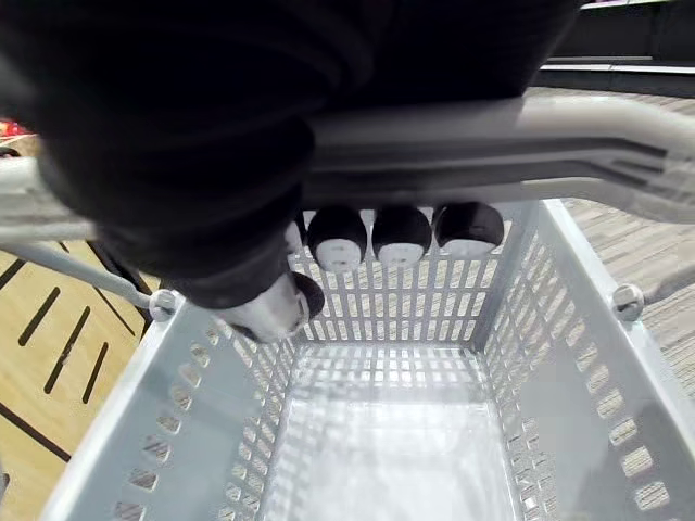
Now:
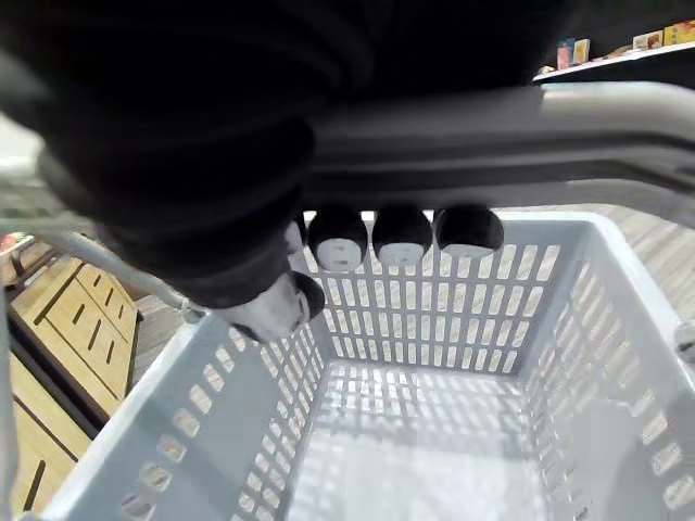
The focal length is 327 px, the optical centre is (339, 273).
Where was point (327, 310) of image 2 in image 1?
hidden
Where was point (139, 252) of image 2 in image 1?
on the gripper
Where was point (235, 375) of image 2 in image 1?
hidden
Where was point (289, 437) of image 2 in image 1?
hidden
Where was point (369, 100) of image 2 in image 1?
on the gripper
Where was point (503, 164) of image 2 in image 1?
on the gripper
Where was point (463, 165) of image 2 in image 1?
on the gripper
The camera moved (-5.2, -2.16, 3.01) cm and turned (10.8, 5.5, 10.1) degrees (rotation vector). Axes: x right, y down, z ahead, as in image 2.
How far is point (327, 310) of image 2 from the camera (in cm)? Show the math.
In image 1: hidden, so can't triangulate
Depth by eye ≈ 34.4 cm
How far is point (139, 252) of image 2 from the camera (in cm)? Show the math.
In image 1: it moves with the camera, so can't triangulate
Depth by eye ≈ 5.5 cm
